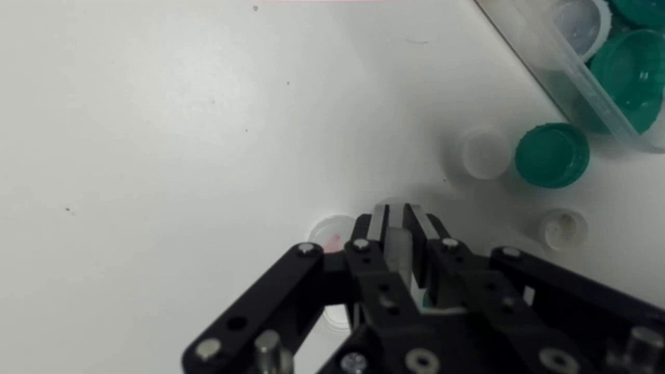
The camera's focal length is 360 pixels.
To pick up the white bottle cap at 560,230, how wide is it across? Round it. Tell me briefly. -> Probably around 3 centimeters.
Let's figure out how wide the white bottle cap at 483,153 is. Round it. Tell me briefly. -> Around 3 centimeters across.
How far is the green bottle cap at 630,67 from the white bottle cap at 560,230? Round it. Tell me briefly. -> Roughly 10 centimeters in a straight line.
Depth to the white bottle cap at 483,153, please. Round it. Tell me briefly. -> Around 21 centimeters.
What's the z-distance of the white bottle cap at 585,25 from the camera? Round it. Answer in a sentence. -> I'd estimate 18 centimeters.
